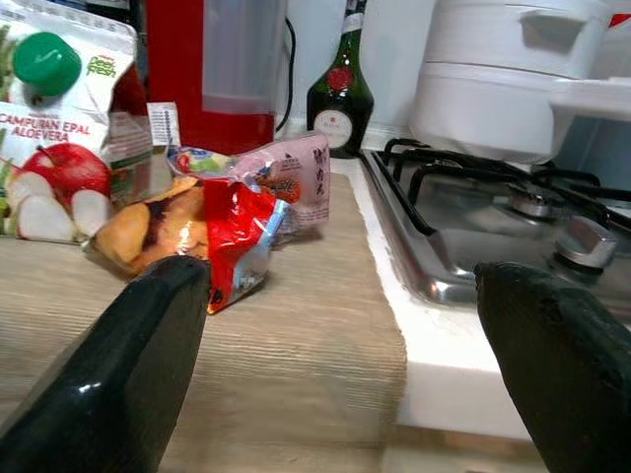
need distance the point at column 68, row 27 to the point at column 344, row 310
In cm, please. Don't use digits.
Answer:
twenty centimetres
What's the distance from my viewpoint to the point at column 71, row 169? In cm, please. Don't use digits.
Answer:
twenty centimetres
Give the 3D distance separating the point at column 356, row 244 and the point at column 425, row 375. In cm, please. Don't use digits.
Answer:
twelve centimetres
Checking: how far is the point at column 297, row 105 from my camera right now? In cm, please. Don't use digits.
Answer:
sixty-four centimetres
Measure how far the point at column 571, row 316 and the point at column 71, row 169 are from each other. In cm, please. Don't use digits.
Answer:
twenty-one centimetres
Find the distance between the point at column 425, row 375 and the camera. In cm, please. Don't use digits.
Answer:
seventeen centimetres
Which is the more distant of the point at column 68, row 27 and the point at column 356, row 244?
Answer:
the point at column 356, row 244
